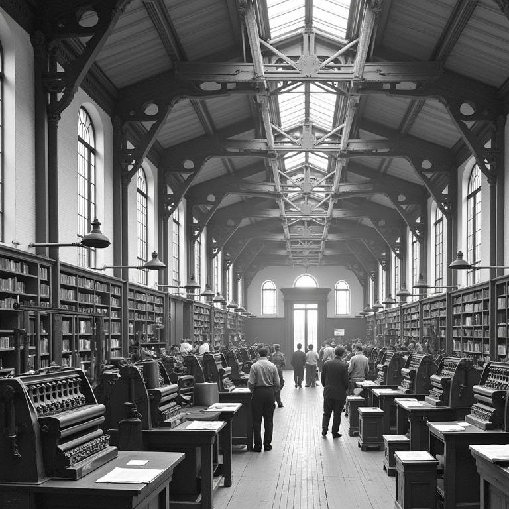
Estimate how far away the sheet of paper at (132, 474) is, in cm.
281.4
